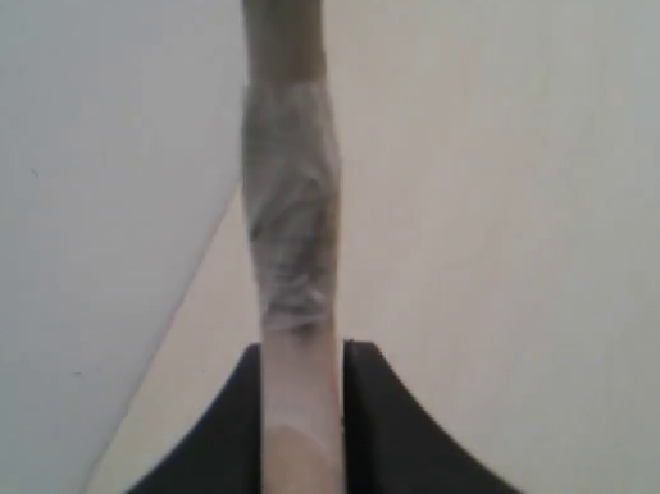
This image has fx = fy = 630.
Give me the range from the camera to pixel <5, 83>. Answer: I'd say 31.1 cm.
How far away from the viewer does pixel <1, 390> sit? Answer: I'd say 33.1 cm.
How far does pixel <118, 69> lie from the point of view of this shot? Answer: Approximately 35.9 cm.
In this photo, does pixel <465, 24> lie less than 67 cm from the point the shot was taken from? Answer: Yes.
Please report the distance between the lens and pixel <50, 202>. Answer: 33.7 cm or so.
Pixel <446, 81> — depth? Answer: About 36.9 cm.
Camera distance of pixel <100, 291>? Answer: Somewhere near 36.9 cm.
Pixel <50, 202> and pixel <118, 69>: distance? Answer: Roughly 8.7 cm.
